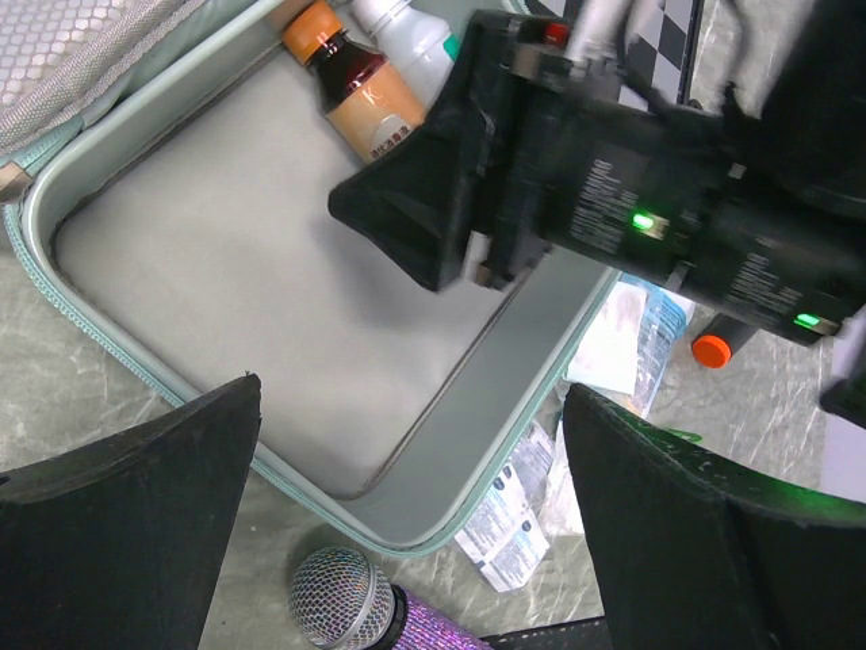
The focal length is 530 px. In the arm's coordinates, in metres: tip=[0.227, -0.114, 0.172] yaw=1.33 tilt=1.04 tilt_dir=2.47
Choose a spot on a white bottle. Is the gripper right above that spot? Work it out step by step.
White bottle: at (416, 39)
Spot straight below the gripper: (251, 365)
Gap right in the picture ≈ 0.070 m
Gap up in the picture ≈ 0.175 m
Picture right, in the arm's axes = (cos(yaw), sin(yaw)) = (cos(1.33), sin(1.33)) = (0.238, 0.971)
Picture up, in the arm's axes = (-sin(yaw), cos(yaw)) = (-0.971, 0.238)
Move = gap right · picture right + gap up · picture up = 0.070 · (0.238, 0.971) + 0.175 · (-0.971, 0.238) = (-0.153, 0.110) m
New position = tip + move = (0.227, -0.114) + (-0.153, 0.110) = (0.074, -0.004) m
Distance to move = √((-0.153)² + 0.110²) = 0.188 m
Lined up (within 0.02 m)? 0.188 ≥ 0.02, so no
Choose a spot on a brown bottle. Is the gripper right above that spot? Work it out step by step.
Brown bottle: at (368, 100)
Spot straight below the gripper: (251, 365)
Gap right in the picture ≈ 0.043 m
Gap up in the picture ≈ 0.134 m
Picture right, in the arm's axes = (cos(yaw), sin(yaw)) = (cos(1.33), sin(1.33)) = (0.238, 0.971)
Picture up, in the arm's axes = (-sin(yaw), cos(yaw)) = (-0.971, 0.238)
Move = gap right · picture right + gap up · picture up = 0.043 · (0.238, 0.971) + 0.134 · (-0.971, 0.238) = (-0.120, 0.074) m
New position = tip + move = (0.227, -0.114) + (-0.120, 0.074) = (0.107, -0.040) m
Distance to move = √((-0.120)² + 0.074²) = 0.141 m
Lined up (within 0.02 m)? 0.141 ≥ 0.02, so no
